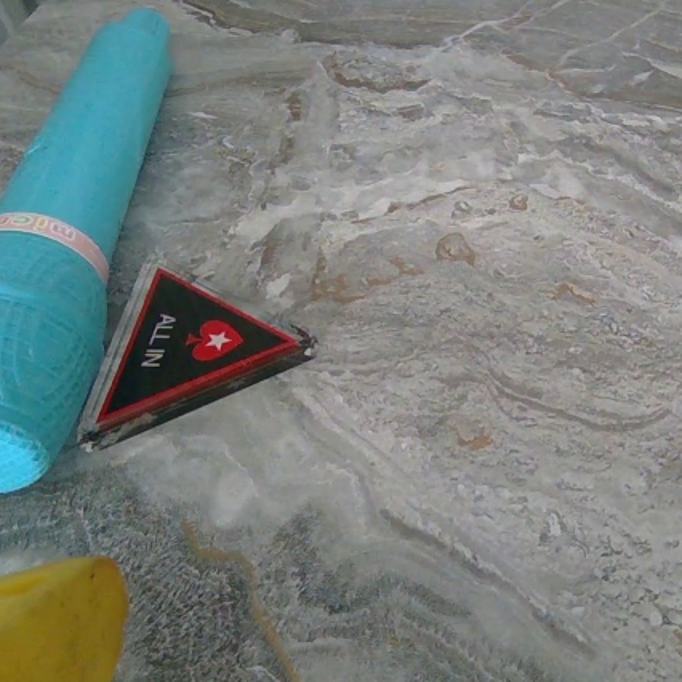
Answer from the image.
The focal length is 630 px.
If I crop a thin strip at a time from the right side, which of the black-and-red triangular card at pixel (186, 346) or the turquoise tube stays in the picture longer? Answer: the turquoise tube
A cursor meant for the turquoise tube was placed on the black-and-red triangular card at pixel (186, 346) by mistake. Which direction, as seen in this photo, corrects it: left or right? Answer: left
